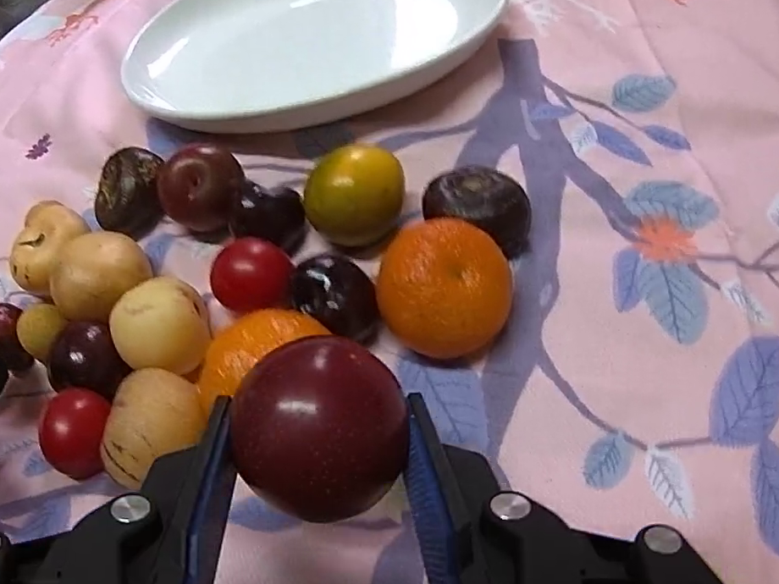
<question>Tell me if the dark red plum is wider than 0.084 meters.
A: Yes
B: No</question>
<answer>B: No</answer>
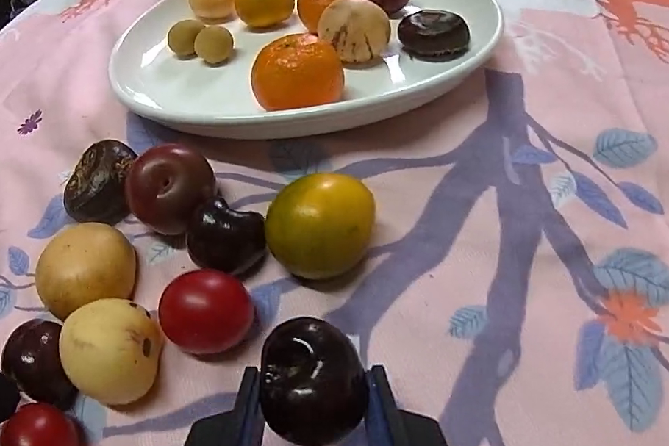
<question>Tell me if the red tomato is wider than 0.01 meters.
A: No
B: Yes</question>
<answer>B: Yes</answer>
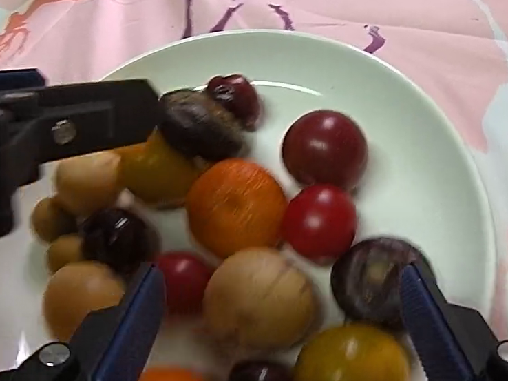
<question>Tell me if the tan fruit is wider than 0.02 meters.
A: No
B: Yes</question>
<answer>B: Yes</answer>
